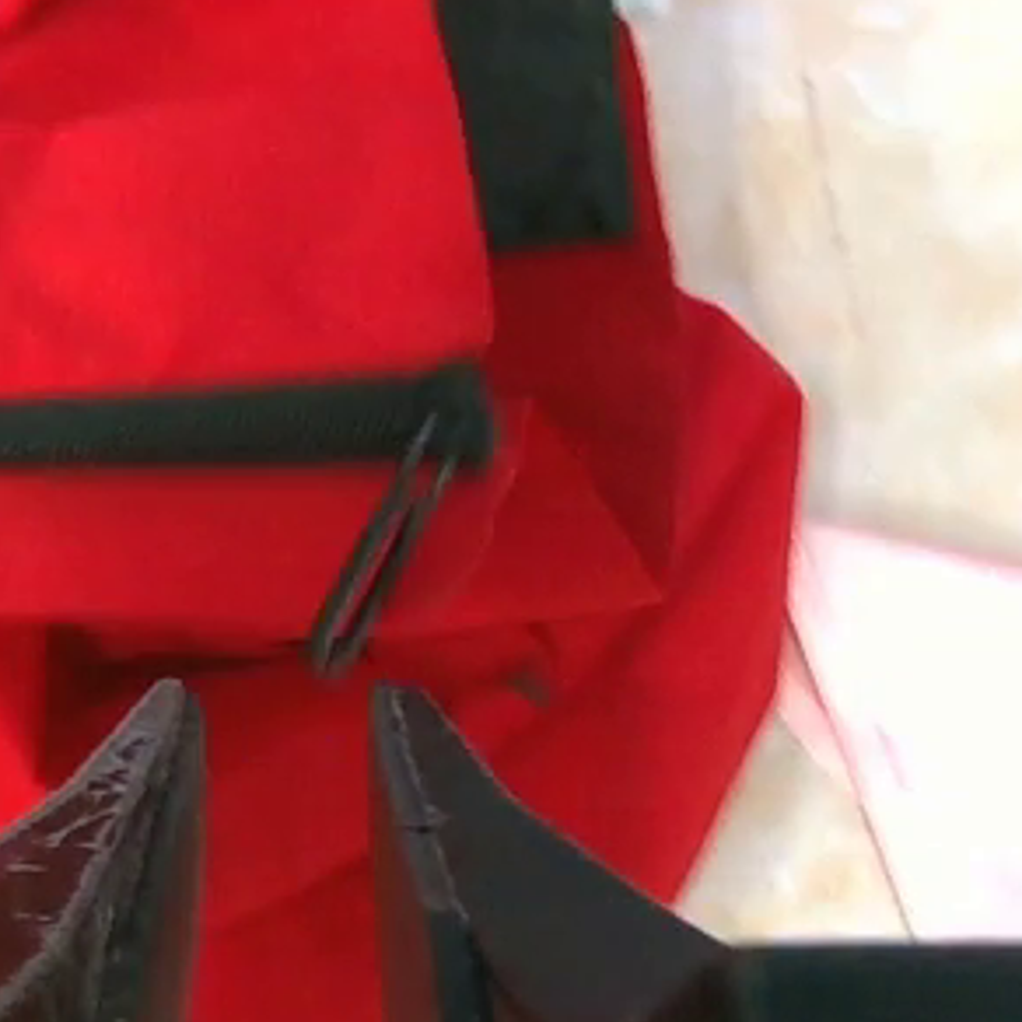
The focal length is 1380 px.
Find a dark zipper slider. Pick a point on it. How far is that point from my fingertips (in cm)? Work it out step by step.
Where the fingertips would meet: pixel (290, 709), depth ≈ 14.9 cm
Dark zipper slider: pixel (376, 565), depth ≈ 19.3 cm
Ahead = object depth − fingertip depth = 19.3 − 14.9 = 4.4 cm
Right of the fingertips ≈ 1.1 cm
Down from the fingertips ≈ -1.4 cm
Distance = √(ahead² + right² + down²) = √(4.4² + 1.1² + (-1.4)²) = 4.7 cm
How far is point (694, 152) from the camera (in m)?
0.33
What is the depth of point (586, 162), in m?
0.26
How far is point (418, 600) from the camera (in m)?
0.21
